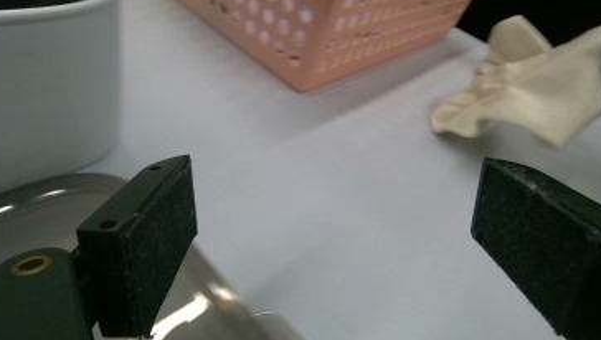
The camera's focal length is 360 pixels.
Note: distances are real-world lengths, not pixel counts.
the spot at pixel x=438, y=121 → the spot at pixel x=35, y=114 length:
24.7 centimetres
farther-by the spot at pixel x=98, y=190 vs the spot at pixel x=35, y=114:
2.5 centimetres
the spot at pixel x=68, y=240 camera distance:
13.7 centimetres
depth to the spot at pixel x=213, y=129:
20.9 centimetres
the spot at pixel x=438, y=121 camera depth:
27.2 centimetres
